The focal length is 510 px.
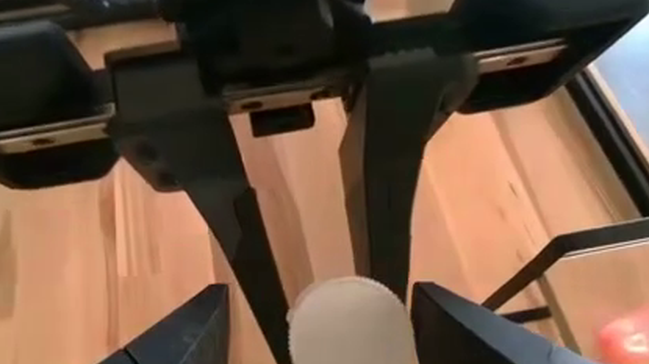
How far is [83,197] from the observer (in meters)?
0.490

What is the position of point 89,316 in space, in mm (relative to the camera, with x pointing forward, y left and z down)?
(426, 209, 119)

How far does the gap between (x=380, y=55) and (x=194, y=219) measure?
37.6 cm

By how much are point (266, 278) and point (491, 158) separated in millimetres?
446

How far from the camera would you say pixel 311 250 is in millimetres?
474

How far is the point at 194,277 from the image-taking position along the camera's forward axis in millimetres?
453

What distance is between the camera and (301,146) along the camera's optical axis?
0.537m

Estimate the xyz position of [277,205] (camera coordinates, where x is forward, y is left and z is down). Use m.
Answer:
(0.497, 0.047, 0.024)

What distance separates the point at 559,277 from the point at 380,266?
20.9 cm

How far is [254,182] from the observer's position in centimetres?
51.0

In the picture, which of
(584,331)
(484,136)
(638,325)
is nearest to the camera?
(638,325)

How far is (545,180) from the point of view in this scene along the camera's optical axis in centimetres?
53.0

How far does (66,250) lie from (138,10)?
321 mm

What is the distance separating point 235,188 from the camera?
13.5 cm

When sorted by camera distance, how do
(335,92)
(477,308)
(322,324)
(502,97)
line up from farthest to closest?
1. (502,97)
2. (335,92)
3. (322,324)
4. (477,308)

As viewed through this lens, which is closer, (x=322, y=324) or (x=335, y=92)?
(x=322, y=324)

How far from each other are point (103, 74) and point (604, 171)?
528mm

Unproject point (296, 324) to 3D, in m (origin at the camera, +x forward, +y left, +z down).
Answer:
(0.112, 0.007, 0.032)

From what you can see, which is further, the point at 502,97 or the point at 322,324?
the point at 502,97

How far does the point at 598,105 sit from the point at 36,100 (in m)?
0.572

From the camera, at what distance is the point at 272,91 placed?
144 mm

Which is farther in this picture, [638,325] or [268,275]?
[638,325]

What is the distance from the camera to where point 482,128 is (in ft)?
1.839
